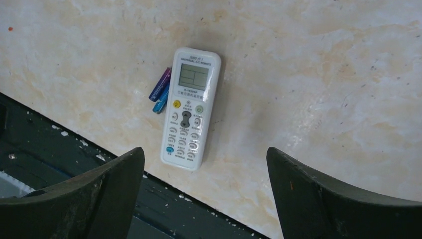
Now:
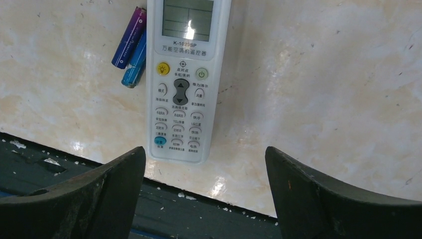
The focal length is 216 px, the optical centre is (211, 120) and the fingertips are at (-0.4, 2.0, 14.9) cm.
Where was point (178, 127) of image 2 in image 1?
[182, 141]
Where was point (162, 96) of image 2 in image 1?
[174, 120]
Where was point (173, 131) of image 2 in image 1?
[179, 144]
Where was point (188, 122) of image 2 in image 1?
[188, 139]
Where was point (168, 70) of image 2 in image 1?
[179, 105]
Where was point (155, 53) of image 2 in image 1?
[173, 94]
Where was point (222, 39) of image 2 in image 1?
[213, 90]
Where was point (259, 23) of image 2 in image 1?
[240, 81]
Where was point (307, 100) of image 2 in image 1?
[274, 135]
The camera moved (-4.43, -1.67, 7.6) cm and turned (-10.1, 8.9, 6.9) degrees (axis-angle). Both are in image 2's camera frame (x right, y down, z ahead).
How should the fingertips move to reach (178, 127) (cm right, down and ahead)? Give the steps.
Match in image 1: (182, 141)
Lens distortion: small
With the camera's turn undone = (182, 141) rotated by (10.1, -8.9, -6.9) degrees = (147, 108)
Disparity in x = 147 - 178 = -31 px
Pixels from centre = 147 - 211 = -64 px
Depth = (focal length × move right - pixels from centre × move ahead) / disparity = (216 × (-4.43) - (-64) × 7.6) / (-31) = (-956.88 - (-486.4)) / (-31) = -470.48 / (-31) = 15.2 cm
Right of the camera = (x - centre x) × depth / focal length = (178 - 211) × 15.2 / 216 = -2.3 cm
Down from the camera = (y - centre y) × depth / focal length = (127 - 120) × 15.2 / 216 = 0.5 cm
Offset = (right, down, depth) - fingertips = (-2.3, 0.5, 15.2) - (-0.4, 2.0, 14.9) = (-1.9, -1.5, 0.3) cm
Between the fingers? maybe
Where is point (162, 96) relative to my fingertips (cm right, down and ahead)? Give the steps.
Match in image 1: (174, 120)
Lens distortion: small
With the camera's turn undone = (174, 120) rotated by (10.1, -8.9, -6.9) degrees = (135, 88)
Disparity in x = 135 - 162 = -27 px
Pixels from centre = 135 - 211 = -76 px
Depth = (focal length × move right - pixels from centre × move ahead) / disparity = (216 × (-4.43) - (-76) × 7.6) / (-27) = (-956.88 - (-577.6)) / (-27) = -379.28 / (-27) = 14.0 cm
Right of the camera = (x - centre x) × depth / focal length = (162 - 211) × 14.0 / 216 = -3.2 cm
Down from the camera = (y - centre y) × depth / focal length = (96 - 120) × 14.0 / 216 = -1.6 cm
Offset = (right, down, depth) - fingertips = (-3.2, -1.6, 14.0) - (-0.4, 2.0, 14.9) = (-2.8, -3.6, -0.9) cm
Between the fingers? no
